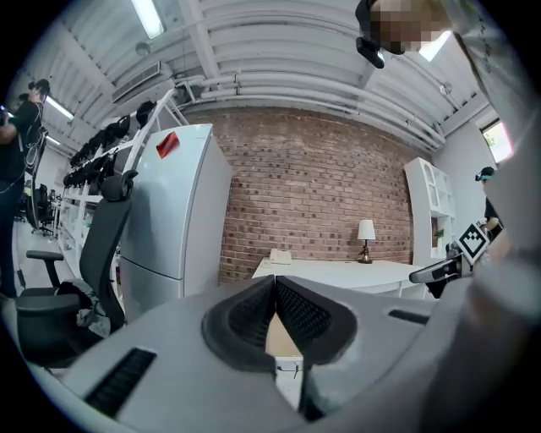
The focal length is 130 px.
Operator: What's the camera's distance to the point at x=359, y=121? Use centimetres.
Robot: 133.4 cm
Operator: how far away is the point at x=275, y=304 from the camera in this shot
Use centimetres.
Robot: 10.0 cm
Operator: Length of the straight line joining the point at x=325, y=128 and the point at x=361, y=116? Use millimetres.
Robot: 653 mm
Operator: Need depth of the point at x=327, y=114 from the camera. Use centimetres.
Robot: 133.6 cm
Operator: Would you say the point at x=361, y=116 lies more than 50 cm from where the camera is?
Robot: Yes
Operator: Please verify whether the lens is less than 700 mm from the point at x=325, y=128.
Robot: No
